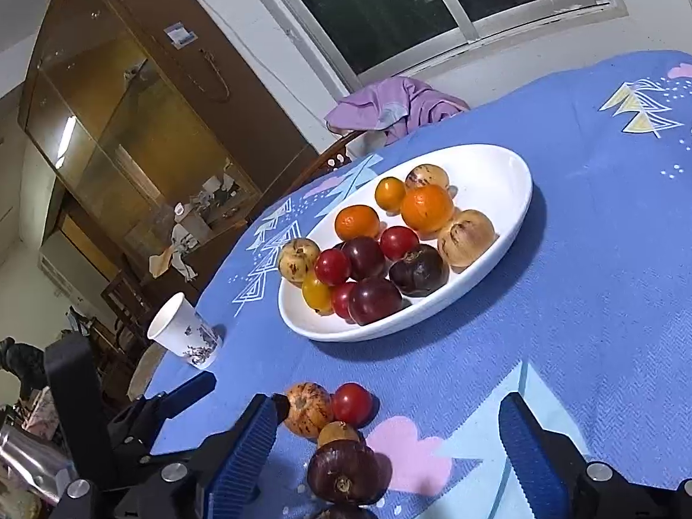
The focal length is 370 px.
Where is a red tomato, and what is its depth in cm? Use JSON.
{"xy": [352, 403], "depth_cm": 22.6}
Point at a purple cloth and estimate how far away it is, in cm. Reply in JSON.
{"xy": [398, 104], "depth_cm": 97.8}
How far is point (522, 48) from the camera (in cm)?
97.1
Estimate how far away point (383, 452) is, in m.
0.213
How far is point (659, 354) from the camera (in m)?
0.154
